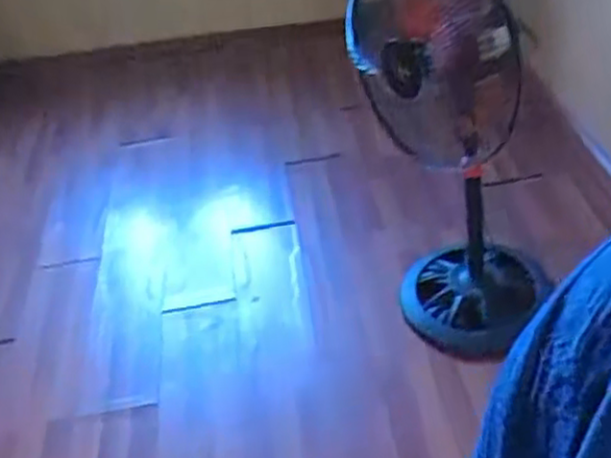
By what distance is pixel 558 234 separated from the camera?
1.868 metres

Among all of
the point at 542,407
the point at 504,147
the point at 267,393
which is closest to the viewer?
the point at 542,407

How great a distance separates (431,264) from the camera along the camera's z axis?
1.837 metres

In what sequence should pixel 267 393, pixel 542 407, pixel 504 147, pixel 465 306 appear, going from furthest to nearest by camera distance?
pixel 267 393 → pixel 465 306 → pixel 504 147 → pixel 542 407

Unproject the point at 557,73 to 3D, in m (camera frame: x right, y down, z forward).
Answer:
(0.518, -0.320, 1.488)

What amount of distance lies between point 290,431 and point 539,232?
0.833 meters

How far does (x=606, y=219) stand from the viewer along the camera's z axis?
1895 millimetres

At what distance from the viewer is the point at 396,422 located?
6.966 feet

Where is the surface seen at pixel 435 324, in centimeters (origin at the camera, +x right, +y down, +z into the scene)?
(31.4, 22.9, 176.9)

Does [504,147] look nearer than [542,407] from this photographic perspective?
No

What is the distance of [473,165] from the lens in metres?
1.525

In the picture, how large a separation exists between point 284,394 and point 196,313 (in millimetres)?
324

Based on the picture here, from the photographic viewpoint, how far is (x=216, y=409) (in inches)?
74.47

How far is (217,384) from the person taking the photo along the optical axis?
191.9 centimetres

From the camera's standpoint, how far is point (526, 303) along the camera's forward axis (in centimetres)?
182.1

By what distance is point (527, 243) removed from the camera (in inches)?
72.58

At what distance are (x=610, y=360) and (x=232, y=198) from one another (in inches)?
78.56

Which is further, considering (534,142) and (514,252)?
(514,252)

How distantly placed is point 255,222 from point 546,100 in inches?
38.05

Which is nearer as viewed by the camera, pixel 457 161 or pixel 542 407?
pixel 542 407

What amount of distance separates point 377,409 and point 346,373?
0.434 feet

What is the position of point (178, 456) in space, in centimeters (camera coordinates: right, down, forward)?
(-30.9, 55.4, 182.2)

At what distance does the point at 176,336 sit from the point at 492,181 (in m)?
0.878
